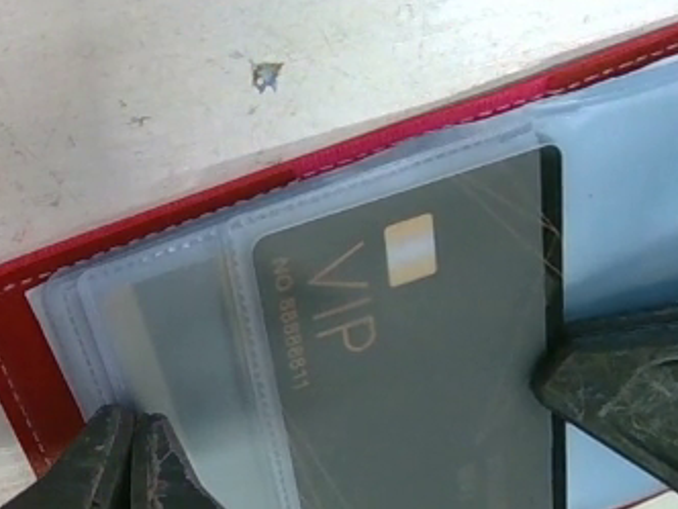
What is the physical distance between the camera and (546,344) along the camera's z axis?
0.565ft

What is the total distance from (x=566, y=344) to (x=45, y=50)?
104 millimetres

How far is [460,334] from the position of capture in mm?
164

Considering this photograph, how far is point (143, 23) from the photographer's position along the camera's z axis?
0.414 feet

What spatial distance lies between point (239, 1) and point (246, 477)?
0.082 meters

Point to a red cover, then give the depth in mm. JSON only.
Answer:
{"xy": [7, 375], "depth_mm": 141}

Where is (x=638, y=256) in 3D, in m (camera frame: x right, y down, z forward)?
(0.052, 0.001, 0.171)

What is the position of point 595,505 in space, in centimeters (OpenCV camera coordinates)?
(5.3, 5.3, 19.6)

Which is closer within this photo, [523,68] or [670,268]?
[523,68]

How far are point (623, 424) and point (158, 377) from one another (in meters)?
0.081

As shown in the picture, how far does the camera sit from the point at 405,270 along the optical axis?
15.4 cm

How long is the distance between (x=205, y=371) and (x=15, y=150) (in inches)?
1.90

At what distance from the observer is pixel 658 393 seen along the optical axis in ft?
0.524

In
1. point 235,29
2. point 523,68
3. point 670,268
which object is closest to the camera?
point 235,29

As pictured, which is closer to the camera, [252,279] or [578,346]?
[252,279]

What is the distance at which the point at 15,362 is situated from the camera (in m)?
0.140

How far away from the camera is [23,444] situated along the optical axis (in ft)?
0.484

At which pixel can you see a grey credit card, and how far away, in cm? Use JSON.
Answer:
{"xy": [415, 389], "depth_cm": 16.5}

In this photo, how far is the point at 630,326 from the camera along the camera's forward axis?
168 millimetres
